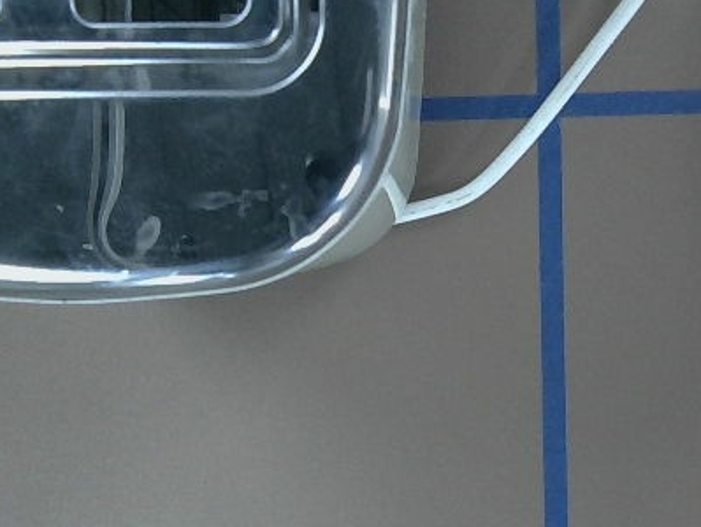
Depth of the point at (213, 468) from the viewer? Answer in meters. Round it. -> 0.36m
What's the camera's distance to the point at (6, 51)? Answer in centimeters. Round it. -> 17cm
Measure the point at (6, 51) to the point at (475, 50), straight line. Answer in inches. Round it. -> 8in
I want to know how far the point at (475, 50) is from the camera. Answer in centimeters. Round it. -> 34cm
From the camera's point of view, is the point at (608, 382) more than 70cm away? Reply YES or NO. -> NO
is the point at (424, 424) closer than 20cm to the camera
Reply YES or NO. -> NO
